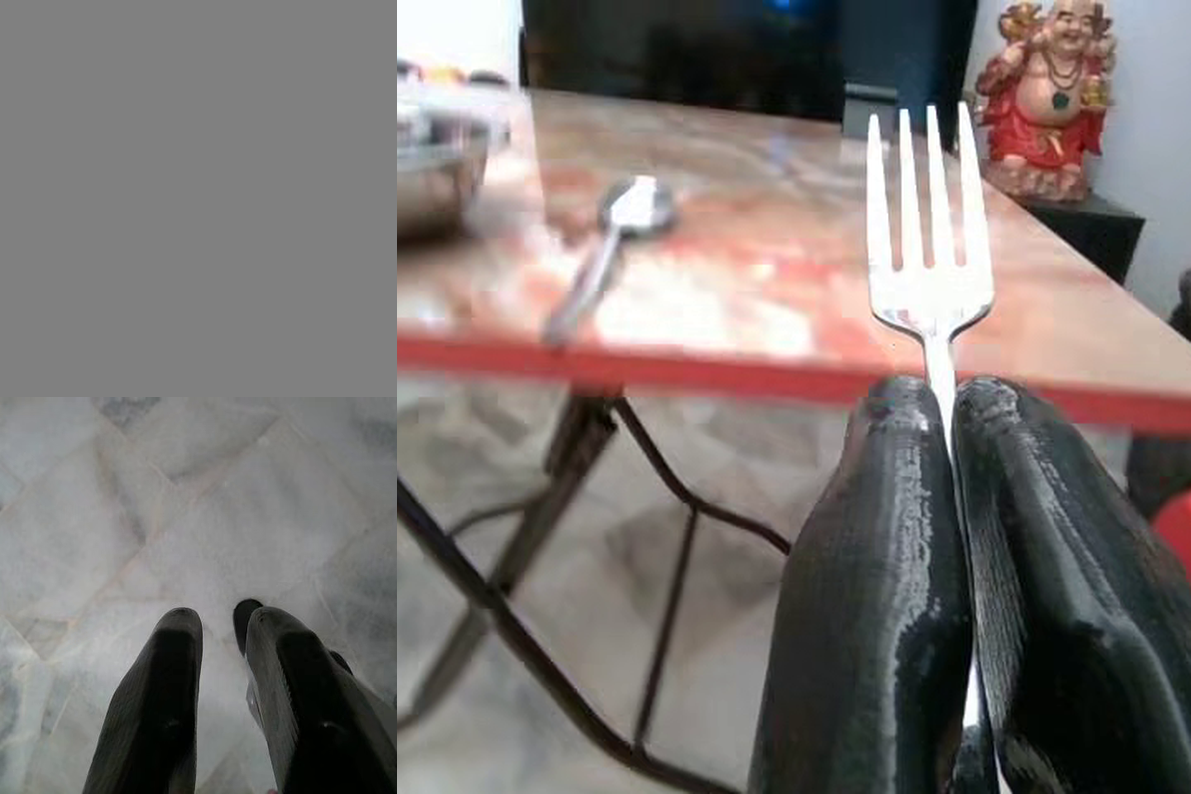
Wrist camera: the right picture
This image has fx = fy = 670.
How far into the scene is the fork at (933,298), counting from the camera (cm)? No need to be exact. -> 12
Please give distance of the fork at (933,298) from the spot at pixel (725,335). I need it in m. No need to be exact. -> 0.15
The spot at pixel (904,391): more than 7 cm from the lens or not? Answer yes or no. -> Yes
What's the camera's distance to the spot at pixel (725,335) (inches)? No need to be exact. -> 10
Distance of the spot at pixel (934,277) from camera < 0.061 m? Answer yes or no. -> No
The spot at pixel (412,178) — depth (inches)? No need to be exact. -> 11
